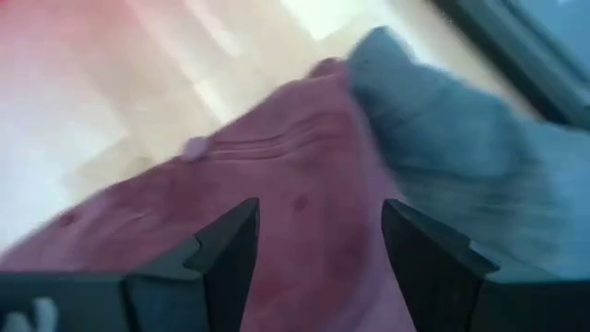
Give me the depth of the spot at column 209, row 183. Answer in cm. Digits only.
18.2

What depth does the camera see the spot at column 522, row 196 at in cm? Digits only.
16.1

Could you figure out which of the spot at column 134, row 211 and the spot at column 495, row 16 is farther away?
spot at column 495, row 16

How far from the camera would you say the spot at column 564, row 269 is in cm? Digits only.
15.0

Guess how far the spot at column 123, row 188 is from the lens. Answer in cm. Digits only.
18.1

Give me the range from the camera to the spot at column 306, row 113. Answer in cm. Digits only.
17.9

